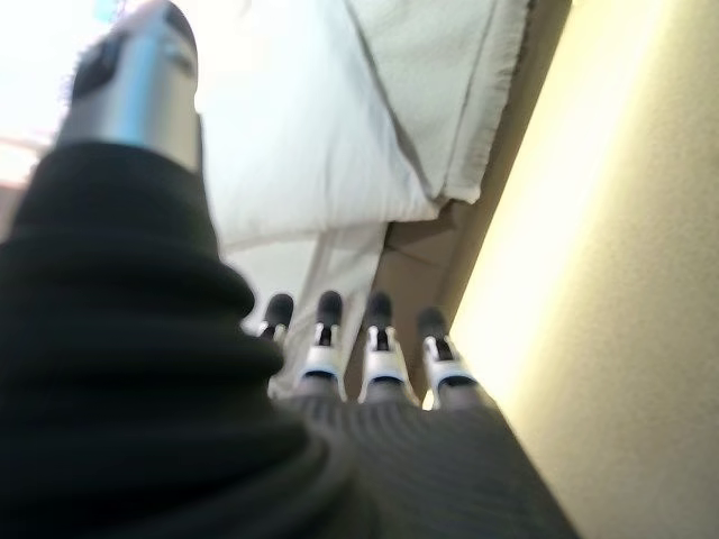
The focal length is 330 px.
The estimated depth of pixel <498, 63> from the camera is 54 cm.
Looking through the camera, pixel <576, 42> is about 58 cm away.
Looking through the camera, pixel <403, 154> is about 57 cm away.
